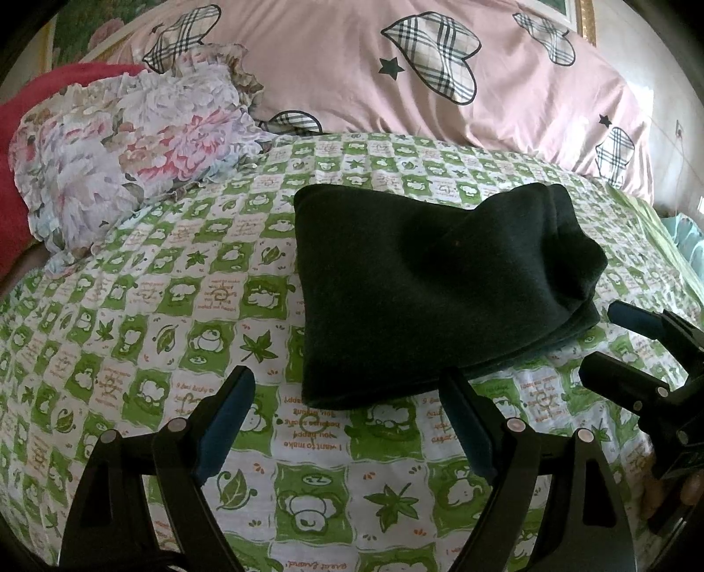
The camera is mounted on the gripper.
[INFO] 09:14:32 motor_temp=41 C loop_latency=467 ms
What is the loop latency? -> 467 ms
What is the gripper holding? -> The gripper doesn't appear to be holding anything.
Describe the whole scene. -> A dark folded cloth item rests on a bed covered by a green and white sheet printed with cartoon figures and leaves. Behind it are a ruffled floral pillow, something red, and a pink fabric with plaid heart shapes and stars. Black gripper parts reach in from the bottom and right edges.
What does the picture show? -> A folded dark piece of fabric lies on a bed with a green and white patterned sheet, with black gripper fingers in front of it.
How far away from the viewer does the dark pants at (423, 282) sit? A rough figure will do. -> Depth: 14 centimeters.
